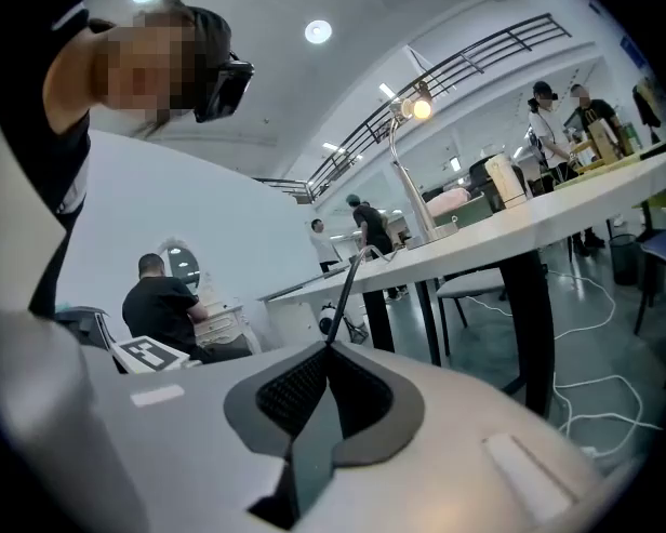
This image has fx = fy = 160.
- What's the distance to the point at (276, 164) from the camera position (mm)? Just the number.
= 5594
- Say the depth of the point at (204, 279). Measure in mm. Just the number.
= 1385
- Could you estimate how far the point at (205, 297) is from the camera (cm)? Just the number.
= 134.5
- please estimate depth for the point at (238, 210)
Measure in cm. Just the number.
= 179.4
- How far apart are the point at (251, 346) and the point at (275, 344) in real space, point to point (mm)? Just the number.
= 535
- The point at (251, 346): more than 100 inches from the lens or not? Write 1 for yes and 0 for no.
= 0
